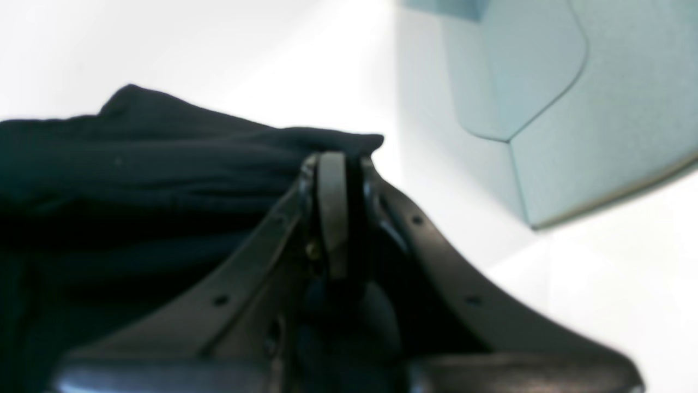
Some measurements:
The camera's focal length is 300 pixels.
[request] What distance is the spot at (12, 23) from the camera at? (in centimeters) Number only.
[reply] 24.2
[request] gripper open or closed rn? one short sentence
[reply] The gripper looks closed.
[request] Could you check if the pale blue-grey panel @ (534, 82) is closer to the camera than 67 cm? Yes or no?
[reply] yes
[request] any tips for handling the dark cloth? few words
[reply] Pinch firmly, lift slowly, avoid snagging.
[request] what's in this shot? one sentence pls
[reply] A dark gripper is at a piece of dark fabric over a white surface, with a pale blue-grey object at the upper right.
